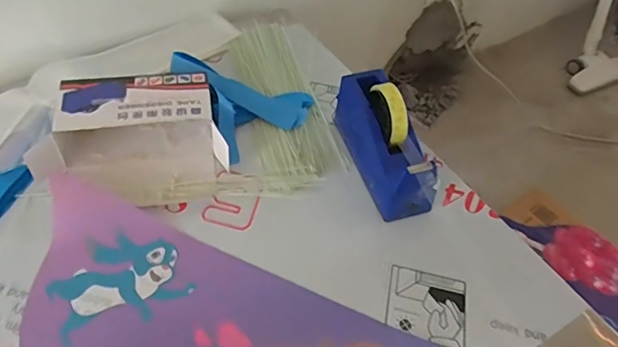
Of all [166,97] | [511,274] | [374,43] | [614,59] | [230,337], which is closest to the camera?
[230,337]

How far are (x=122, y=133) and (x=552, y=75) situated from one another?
4.126 ft

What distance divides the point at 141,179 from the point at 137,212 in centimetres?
5.1

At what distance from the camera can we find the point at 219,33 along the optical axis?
2.935 feet

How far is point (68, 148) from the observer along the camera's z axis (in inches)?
26.57

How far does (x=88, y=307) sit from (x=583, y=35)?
150.7 cm

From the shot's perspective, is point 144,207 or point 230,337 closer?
point 230,337

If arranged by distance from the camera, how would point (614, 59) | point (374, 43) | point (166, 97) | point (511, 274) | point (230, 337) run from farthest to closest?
point (614, 59), point (374, 43), point (166, 97), point (511, 274), point (230, 337)

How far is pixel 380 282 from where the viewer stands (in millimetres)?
611

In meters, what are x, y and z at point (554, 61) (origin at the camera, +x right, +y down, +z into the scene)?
(0.725, -0.333, 1.501)

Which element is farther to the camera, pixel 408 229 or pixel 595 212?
pixel 595 212

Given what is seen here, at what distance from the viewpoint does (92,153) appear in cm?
71.4

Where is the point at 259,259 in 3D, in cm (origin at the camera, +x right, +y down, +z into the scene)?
(-6.2, 10.9, 62.7)

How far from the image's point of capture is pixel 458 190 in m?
0.710

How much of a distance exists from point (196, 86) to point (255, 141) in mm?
118

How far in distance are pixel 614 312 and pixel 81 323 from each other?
0.933 meters

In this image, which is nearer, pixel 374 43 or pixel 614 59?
pixel 374 43

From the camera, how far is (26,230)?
620 mm

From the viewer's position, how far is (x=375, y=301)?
0.595 metres

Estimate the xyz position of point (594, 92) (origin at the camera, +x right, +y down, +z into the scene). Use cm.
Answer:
(81.6, -23.2, 145.8)

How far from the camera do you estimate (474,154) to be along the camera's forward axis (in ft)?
4.524

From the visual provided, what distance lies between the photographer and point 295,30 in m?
0.918

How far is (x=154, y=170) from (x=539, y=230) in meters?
0.780
